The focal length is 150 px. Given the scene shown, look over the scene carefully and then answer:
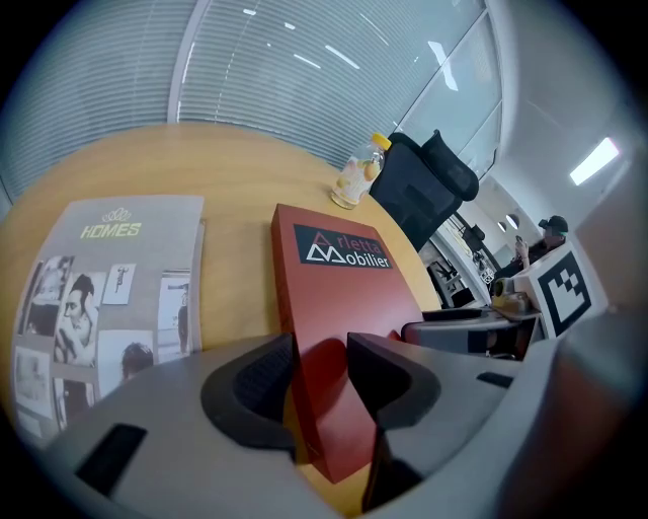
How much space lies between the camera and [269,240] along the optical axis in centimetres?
18.2

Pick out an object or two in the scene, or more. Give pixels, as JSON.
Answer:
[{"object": "grey book", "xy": [110, 274]}]

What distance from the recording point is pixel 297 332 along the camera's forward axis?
0.111 m

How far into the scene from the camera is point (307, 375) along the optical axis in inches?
3.23

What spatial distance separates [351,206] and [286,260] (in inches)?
10.07

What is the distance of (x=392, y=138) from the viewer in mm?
485

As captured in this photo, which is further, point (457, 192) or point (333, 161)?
point (333, 161)

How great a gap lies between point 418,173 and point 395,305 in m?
0.642

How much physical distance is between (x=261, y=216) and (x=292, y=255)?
0.102m

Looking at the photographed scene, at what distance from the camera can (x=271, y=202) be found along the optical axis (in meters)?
0.231

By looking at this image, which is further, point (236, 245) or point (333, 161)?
point (333, 161)

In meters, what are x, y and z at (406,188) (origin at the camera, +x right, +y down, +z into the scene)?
(0.366, -0.315, 0.582)

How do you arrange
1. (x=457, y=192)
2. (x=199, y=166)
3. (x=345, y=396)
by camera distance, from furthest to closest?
1. (x=457, y=192)
2. (x=199, y=166)
3. (x=345, y=396)

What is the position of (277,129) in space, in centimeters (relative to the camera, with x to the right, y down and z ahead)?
(-19.3, -57.0, 53.2)

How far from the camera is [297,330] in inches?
4.35

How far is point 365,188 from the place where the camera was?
0.981 ft

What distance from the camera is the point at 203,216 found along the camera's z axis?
155 mm

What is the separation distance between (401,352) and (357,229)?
0.180 meters
